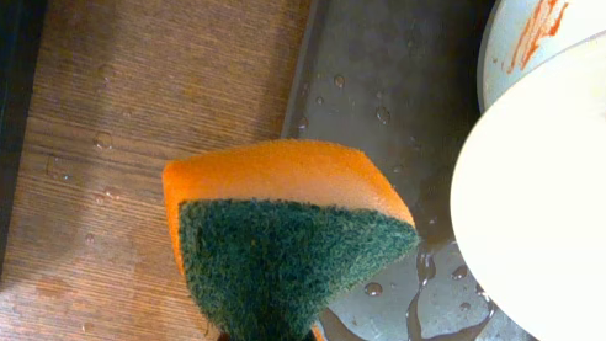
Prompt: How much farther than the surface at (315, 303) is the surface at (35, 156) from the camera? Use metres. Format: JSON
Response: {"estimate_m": 0.15}

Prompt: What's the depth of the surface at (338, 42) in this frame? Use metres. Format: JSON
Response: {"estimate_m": 0.25}

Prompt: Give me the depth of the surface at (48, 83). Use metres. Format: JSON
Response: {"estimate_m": 0.21}

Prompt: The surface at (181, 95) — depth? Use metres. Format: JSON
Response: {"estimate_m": 0.23}

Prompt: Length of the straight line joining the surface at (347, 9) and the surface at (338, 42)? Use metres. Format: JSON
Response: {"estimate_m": 0.02}

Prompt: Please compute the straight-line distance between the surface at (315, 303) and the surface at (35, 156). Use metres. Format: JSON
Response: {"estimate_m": 0.22}

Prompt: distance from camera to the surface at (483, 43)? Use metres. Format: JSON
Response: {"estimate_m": 0.26}

